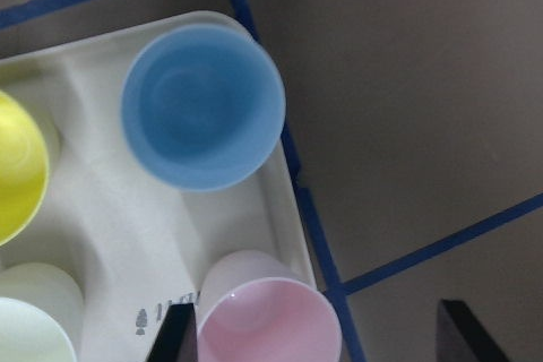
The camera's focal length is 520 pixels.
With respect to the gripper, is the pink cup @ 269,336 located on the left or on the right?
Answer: To bring the tool in line with the pink cup @ 269,336, nudge it left.
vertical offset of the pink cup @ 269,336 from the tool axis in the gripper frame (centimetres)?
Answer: The up/down offset of the pink cup @ 269,336 from the tool axis, in the gripper's own frame, is 9.1 centimetres down.
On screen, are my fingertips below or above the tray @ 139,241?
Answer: The fingertips appear below the tray @ 139,241 in the photo.
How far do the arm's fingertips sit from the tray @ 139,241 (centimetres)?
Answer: The distance separating the tray @ 139,241 from the fingertips is 19.2 centimetres.
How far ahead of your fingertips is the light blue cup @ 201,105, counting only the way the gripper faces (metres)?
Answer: Along where the gripper points, the separation between its tips and the light blue cup @ 201,105 is 0.171 metres.
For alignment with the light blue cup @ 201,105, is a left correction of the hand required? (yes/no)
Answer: yes
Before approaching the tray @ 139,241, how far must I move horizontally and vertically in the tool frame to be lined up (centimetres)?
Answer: To line the gripper up with the tray @ 139,241 in its own frame, it should move 9.8 centimetres left and 2.7 centimetres down.
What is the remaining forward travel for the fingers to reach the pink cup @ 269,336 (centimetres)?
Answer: Along the gripper's pointing direction, the pink cup @ 269,336 lies ahead of the fingertips by 16.7 centimetres.
